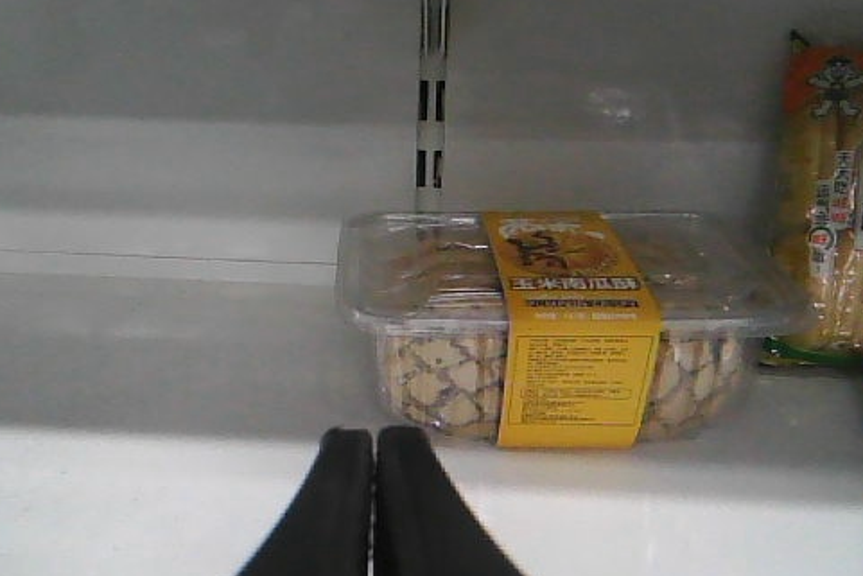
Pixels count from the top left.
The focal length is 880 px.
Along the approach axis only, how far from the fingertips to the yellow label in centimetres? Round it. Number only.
29
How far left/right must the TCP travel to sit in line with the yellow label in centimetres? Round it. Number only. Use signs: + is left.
-9
